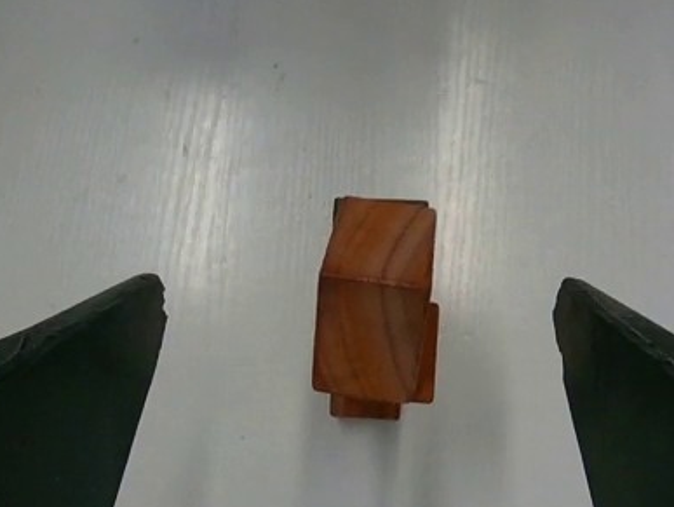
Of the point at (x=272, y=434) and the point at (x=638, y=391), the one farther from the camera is the point at (x=272, y=434).
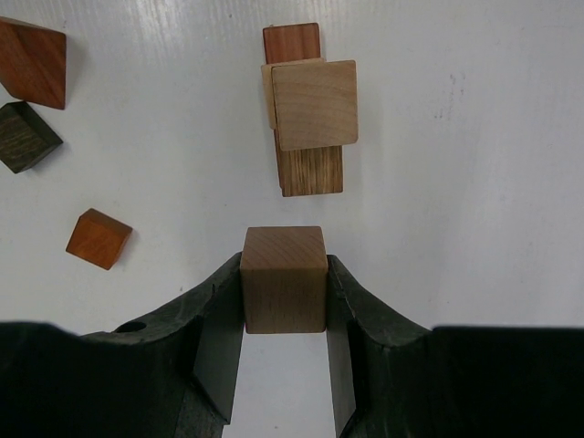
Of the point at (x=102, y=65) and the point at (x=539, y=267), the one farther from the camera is the point at (x=539, y=267).
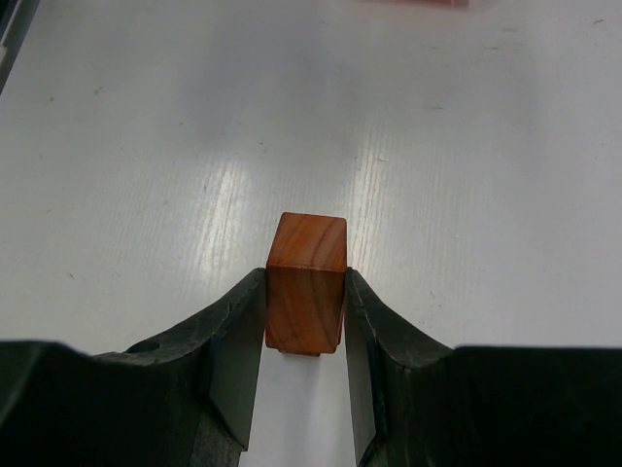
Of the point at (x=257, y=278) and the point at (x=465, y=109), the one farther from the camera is the point at (x=465, y=109).
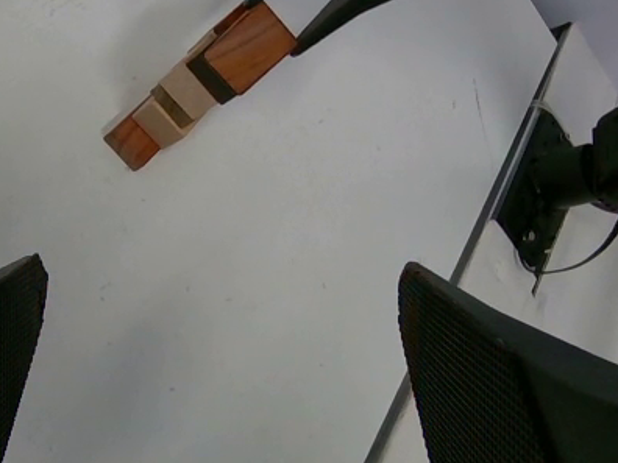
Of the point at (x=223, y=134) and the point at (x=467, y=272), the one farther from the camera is the point at (x=467, y=272).
